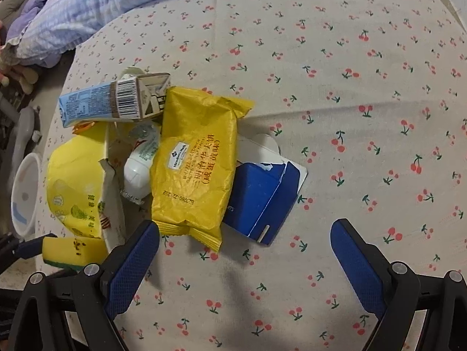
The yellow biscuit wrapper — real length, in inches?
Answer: 4.2 inches
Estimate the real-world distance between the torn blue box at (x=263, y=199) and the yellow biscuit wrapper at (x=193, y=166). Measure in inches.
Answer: 2.2 inches
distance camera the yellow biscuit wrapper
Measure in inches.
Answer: 6.5 inches
